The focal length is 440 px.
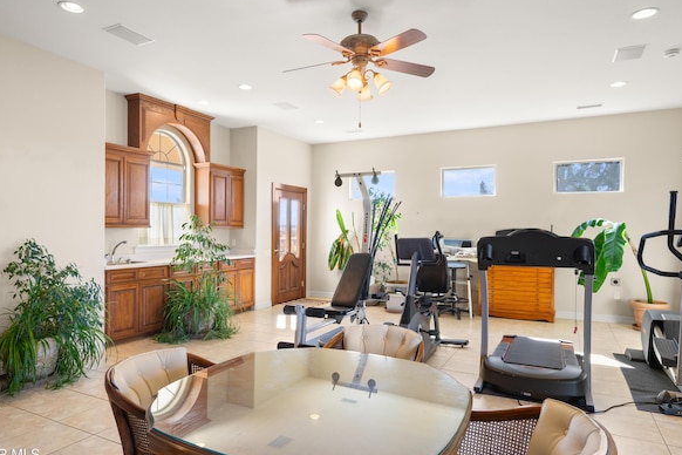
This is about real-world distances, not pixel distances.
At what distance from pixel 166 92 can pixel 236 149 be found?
210 centimetres

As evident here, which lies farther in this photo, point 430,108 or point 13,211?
point 430,108

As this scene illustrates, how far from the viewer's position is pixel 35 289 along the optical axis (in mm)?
3825

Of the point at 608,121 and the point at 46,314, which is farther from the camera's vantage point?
the point at 608,121

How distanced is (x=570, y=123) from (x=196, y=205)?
599 cm

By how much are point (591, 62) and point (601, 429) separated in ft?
14.3

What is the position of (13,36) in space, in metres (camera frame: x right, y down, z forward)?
(-2.99, -1.74, 3.97)

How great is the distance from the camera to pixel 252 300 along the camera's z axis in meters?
7.27

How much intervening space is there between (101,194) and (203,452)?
4276 mm

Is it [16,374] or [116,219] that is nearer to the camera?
[16,374]

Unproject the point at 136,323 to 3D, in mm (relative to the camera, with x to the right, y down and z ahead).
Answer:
(-2465, 1150, 5272)

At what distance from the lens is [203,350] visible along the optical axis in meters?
4.95

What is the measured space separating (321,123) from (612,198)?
182 inches

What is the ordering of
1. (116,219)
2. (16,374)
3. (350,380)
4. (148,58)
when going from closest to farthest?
(350,380) → (16,374) → (148,58) → (116,219)

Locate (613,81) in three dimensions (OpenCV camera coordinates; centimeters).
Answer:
(315, -169, 516)

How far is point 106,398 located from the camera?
11.5ft

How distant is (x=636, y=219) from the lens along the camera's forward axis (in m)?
6.62

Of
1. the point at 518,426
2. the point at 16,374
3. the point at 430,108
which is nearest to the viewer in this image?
the point at 518,426

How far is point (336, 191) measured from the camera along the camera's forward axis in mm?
8765

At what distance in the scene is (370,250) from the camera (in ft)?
15.2

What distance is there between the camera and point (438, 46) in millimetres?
4172

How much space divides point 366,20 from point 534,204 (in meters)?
4.78

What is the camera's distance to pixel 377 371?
85.2 inches
